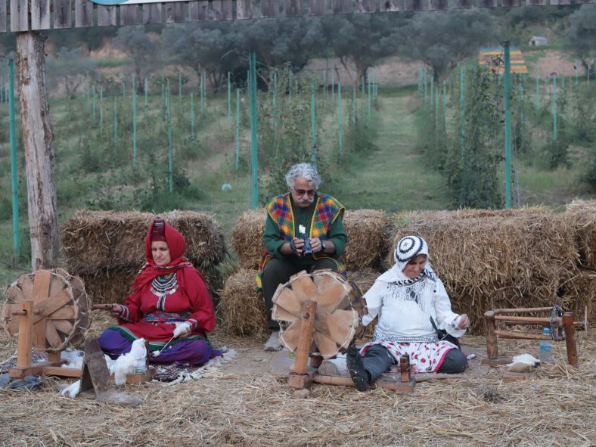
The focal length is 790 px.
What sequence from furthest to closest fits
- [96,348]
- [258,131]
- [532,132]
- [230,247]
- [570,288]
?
[532,132]
[258,131]
[230,247]
[570,288]
[96,348]

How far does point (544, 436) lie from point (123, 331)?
10.2ft

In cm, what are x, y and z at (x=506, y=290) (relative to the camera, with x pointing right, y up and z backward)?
(181, -58, -689)

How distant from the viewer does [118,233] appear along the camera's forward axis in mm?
7682

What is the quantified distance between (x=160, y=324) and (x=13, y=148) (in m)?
5.18

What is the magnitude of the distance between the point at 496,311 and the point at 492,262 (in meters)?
1.44

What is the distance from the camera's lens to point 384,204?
1297cm

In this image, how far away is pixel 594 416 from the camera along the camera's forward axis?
14.6ft

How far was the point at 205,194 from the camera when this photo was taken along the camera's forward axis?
1394 centimetres

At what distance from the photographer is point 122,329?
5874 mm

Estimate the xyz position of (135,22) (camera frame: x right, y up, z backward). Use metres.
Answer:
(-1.57, 1.94, -7.61)

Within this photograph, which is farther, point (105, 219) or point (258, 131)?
point (258, 131)

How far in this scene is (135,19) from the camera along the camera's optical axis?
7634 millimetres

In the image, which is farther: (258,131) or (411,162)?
(411,162)

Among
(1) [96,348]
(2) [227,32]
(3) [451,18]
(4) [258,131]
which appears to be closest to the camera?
(1) [96,348]

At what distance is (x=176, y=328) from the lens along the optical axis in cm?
576

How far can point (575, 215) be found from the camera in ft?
23.3

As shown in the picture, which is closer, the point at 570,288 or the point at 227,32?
the point at 570,288

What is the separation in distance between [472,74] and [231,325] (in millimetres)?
5808

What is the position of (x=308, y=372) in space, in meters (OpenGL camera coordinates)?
(0.07, -0.98, -5.19)

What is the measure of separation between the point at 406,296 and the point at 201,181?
9771 mm

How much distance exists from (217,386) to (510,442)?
2.01 metres

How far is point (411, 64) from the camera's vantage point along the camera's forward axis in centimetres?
4581
